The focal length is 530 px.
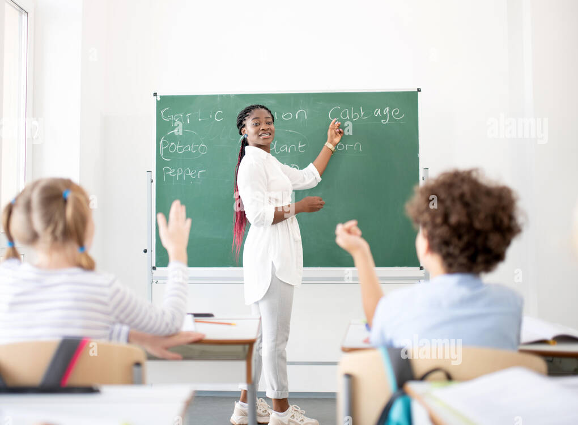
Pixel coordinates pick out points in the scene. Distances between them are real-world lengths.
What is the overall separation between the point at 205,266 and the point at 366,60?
1.84 m

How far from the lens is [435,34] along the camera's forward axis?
3.78m

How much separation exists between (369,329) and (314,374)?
77.4 inches

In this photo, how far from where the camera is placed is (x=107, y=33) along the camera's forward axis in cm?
388

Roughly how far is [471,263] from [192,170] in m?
2.48

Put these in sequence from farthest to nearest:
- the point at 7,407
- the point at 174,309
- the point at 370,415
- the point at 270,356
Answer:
the point at 270,356 → the point at 174,309 → the point at 370,415 → the point at 7,407

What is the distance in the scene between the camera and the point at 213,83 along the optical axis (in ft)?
12.6

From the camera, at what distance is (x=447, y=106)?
374 cm

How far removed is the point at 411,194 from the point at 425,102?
2.38 feet

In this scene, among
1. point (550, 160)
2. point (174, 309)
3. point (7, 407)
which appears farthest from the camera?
point (550, 160)

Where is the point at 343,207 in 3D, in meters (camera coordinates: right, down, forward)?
(0.36, -0.03, 3.56)

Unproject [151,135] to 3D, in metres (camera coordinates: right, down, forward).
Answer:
(-0.98, -0.54, 3.71)

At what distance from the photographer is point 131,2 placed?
3.89 metres

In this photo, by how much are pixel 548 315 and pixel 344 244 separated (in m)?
2.31

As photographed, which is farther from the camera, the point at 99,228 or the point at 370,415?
the point at 99,228

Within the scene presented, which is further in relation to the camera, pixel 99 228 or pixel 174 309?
pixel 99 228

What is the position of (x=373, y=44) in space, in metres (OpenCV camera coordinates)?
(0.59, -1.19, 3.79)

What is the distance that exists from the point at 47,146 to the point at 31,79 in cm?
47

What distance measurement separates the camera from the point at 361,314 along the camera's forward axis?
3680 millimetres

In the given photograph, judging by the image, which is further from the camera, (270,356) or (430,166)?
(430,166)

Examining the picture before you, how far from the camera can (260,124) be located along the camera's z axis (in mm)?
3038

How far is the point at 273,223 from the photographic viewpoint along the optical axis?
2.84 m

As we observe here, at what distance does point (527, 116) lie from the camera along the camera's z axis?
3.54 m
